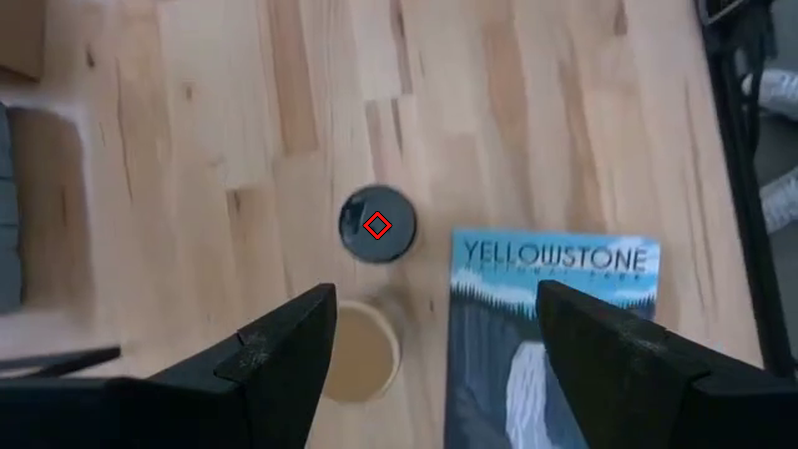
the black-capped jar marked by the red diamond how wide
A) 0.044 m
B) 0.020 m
A) 0.044 m
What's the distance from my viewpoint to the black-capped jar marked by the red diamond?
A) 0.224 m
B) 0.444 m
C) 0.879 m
A) 0.224 m
